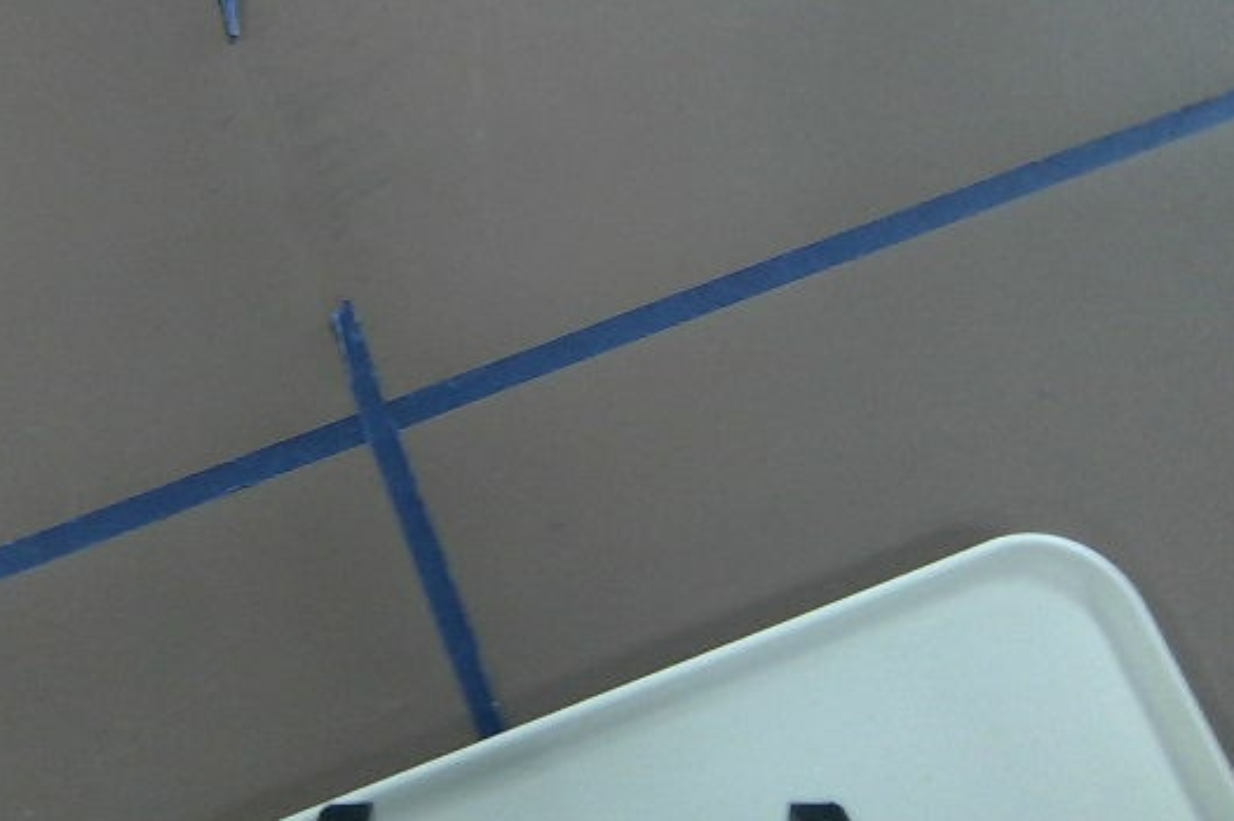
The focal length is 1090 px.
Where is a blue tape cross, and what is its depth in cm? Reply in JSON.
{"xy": [381, 435], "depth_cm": 34.7}
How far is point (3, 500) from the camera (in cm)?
34.2
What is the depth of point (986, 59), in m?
0.382
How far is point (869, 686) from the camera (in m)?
0.323
